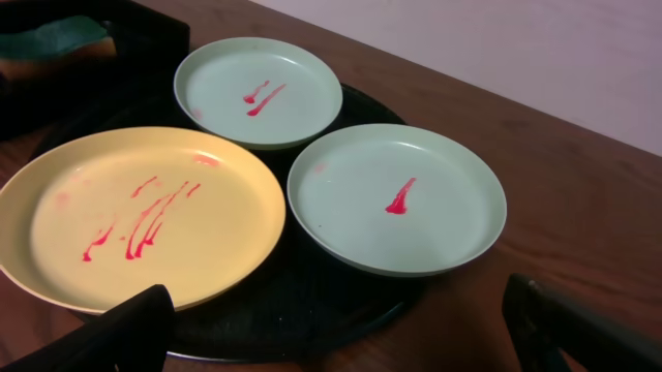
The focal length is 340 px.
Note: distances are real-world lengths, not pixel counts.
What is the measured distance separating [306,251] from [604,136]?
524 millimetres

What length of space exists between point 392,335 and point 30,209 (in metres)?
0.272

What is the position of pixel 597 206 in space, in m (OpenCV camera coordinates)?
(0.312, 0.025, 0.385)

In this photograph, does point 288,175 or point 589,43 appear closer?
point 288,175

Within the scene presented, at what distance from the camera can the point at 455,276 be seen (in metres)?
0.281

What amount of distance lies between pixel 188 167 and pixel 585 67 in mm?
550

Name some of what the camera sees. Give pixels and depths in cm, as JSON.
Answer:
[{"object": "yellow plate", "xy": [134, 223], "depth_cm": 25.0}]

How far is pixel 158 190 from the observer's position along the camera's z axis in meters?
0.276

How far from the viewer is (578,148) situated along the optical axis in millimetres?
473

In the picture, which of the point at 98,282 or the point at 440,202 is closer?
the point at 98,282

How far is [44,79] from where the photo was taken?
13.45 inches

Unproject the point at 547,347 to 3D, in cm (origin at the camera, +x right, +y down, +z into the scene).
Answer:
(5.4, 4.0, 8.1)

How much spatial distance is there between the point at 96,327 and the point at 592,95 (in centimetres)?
63.5

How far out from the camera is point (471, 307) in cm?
26.2

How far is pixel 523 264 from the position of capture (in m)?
0.303

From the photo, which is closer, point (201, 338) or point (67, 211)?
point (201, 338)

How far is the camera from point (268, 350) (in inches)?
8.16

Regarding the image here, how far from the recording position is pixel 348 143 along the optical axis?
1.115 feet
